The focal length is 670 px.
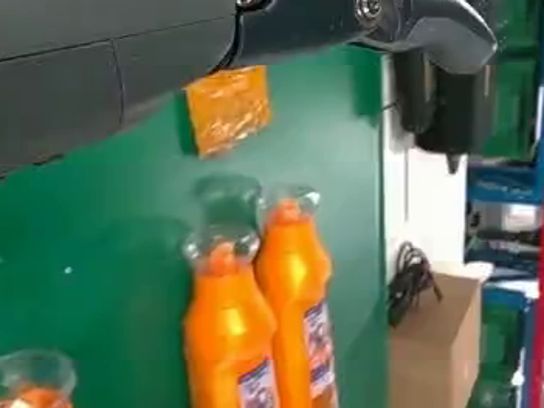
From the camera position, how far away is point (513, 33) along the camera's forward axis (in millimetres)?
2527

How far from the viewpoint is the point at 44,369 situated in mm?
415

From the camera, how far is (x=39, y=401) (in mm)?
397

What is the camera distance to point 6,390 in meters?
0.401
